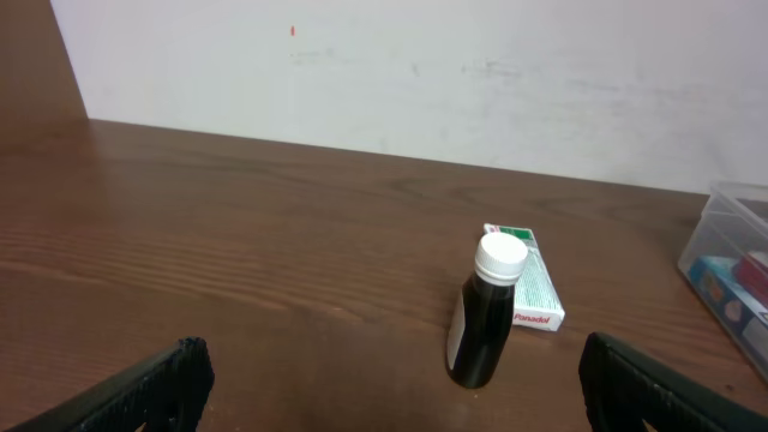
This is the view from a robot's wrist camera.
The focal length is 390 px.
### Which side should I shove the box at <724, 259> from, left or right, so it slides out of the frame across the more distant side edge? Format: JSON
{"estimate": "right"}

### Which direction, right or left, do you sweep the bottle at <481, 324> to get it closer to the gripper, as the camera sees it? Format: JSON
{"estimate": "left"}

